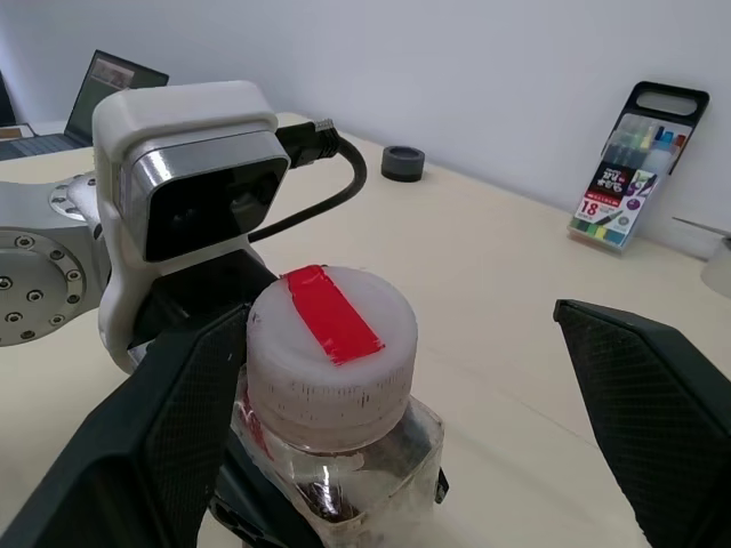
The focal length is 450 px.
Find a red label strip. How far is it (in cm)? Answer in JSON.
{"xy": [336, 324], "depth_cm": 9.9}
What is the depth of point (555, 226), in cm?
58.5
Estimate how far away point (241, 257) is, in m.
0.158
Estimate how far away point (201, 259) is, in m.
0.150
